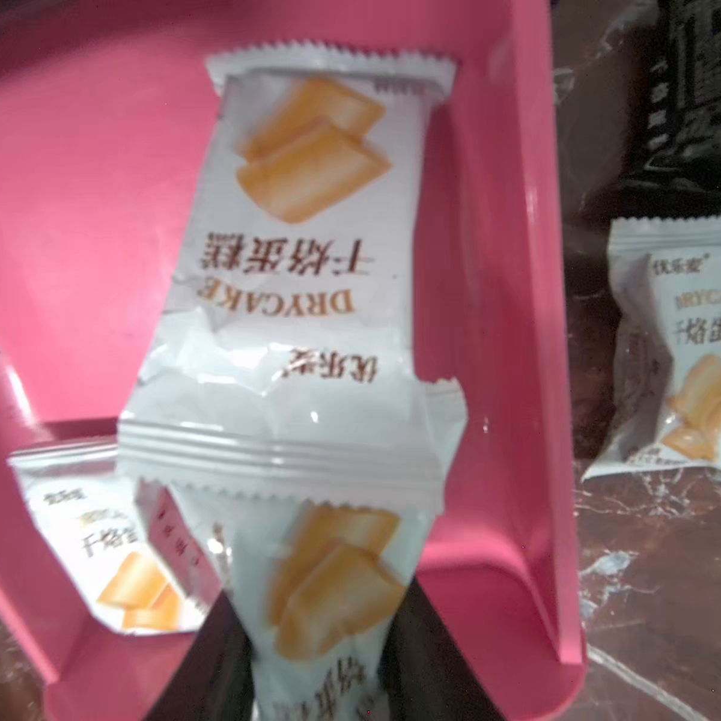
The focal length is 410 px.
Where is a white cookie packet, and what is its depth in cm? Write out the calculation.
Location: (110, 527)
Opposite edges: (60, 443), (179, 631)
Size in the image = sqrt((179 - 60)^2 + (631 - 443)^2) = 222 px
True size: about 7.4 cm
Distance from the camera = focal length * true size / size in the image = 410 * 7.4 / 222 = 13.7 cm
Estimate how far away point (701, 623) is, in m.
0.149
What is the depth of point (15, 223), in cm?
11.7
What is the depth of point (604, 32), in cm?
14.7
